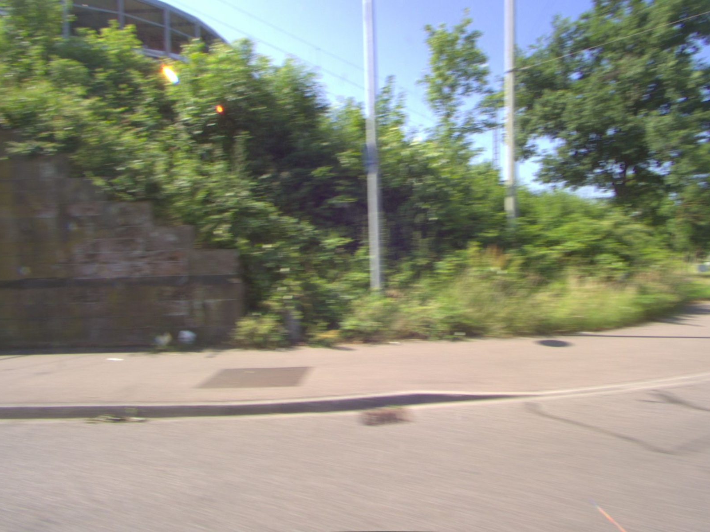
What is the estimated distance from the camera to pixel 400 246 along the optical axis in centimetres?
1033

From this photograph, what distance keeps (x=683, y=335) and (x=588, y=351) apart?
2.87 metres

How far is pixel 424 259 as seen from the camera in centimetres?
943

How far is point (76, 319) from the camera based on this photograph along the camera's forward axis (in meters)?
8.11

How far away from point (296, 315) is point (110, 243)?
362cm

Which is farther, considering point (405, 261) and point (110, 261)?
point (405, 261)

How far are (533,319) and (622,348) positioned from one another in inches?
61.7

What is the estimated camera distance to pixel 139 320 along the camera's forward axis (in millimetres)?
7964

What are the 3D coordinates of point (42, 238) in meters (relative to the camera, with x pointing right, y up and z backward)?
(-5.60, 0.48, -8.23)

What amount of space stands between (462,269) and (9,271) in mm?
8710

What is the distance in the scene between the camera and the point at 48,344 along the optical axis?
26.8 ft

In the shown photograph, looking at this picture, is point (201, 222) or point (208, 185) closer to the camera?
point (201, 222)

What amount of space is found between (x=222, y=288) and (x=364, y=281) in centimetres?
270

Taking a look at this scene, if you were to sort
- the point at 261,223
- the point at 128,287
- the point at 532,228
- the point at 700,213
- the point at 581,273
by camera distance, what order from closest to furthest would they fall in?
the point at 128,287
the point at 261,223
the point at 581,273
the point at 532,228
the point at 700,213

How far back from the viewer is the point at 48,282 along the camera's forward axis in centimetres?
826

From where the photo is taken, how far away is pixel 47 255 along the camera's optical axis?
8.25 meters

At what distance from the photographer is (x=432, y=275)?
31.0ft

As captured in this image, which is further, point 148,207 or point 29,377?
point 148,207

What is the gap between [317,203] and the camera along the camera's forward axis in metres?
10.9

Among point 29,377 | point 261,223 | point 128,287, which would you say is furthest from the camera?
point 261,223

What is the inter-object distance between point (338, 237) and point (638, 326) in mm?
6846

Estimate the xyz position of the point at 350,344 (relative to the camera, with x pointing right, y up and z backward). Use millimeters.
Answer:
(-62, -1306, -7550)

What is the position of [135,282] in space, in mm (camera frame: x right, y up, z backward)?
(-3910, -283, -8060)
